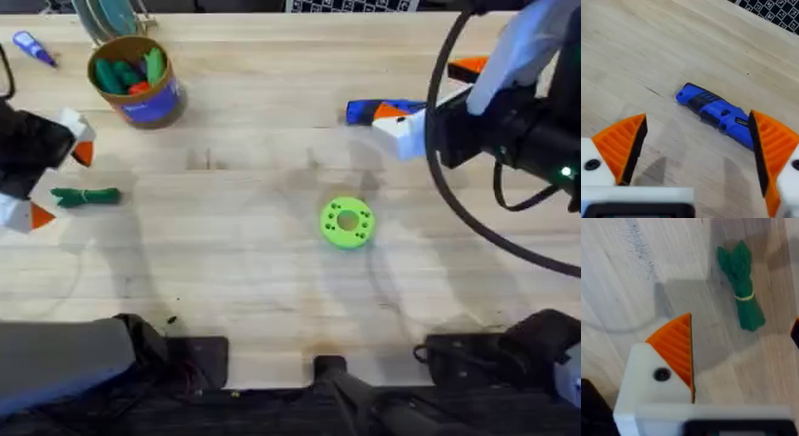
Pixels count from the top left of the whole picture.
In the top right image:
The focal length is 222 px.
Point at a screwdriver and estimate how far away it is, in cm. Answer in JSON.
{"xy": [718, 113], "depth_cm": 38.0}
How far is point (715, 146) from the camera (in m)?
0.393
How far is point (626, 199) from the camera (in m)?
0.112
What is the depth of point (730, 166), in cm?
38.3
